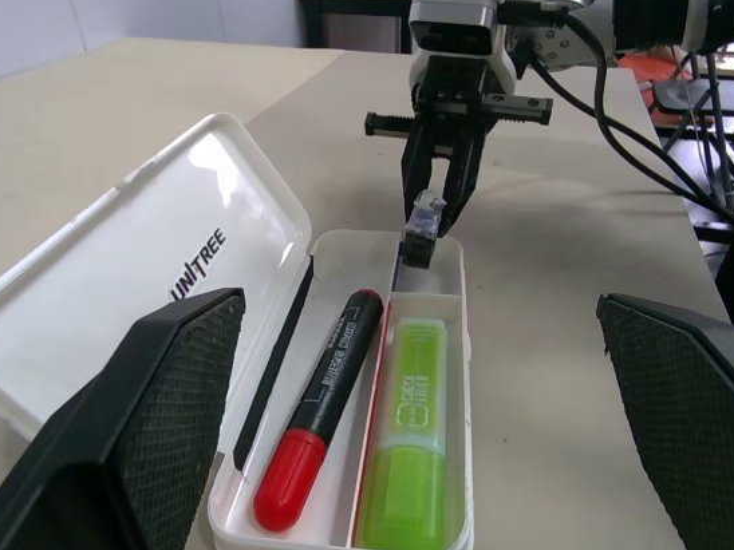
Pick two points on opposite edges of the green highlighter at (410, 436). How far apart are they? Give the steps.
True span ≈ 2.9 cm
Edges: (373, 436), (445, 437)
Apparent span = √((445 - 373)² + (437 - 436)²) = 72 px
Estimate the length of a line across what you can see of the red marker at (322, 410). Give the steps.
True span ≈ 1.8 cm
Edges: (300, 401), (339, 418)
Apparent span = √((339 - 300)² + (418 - 401)²) = 43 px
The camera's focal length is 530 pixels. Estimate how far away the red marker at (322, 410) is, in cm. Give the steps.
Distance = focal length · true span / apparent span = 530 · 1.8 / 43 = 22.2 cm
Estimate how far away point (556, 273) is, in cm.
31.2
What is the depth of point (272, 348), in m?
0.255
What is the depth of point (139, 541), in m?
0.062
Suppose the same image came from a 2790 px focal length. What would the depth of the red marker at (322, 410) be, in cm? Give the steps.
Distance = focal length · true span / apparent span = 2790 · 1.8 / 43 = 116.8 cm
